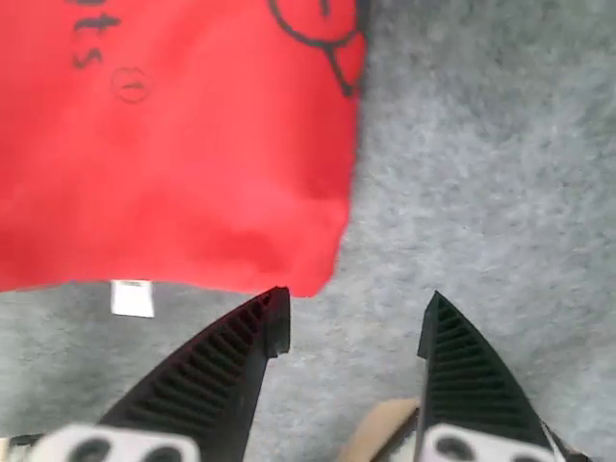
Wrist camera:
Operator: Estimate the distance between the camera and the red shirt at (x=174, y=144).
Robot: About 16.4 cm from the camera.
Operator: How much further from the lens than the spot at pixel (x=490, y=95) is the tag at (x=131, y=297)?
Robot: Roughly 4.2 cm.
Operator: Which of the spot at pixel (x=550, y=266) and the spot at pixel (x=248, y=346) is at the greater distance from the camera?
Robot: The spot at pixel (x=550, y=266) is more distant.
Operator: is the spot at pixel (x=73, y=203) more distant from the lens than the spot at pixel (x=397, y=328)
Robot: No
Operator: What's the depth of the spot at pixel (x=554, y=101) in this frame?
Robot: About 15.8 cm.
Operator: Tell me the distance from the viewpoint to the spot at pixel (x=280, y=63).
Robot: Looks like 14.9 cm.
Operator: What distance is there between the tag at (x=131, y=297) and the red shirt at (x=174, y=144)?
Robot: I'd say 7.9 cm.
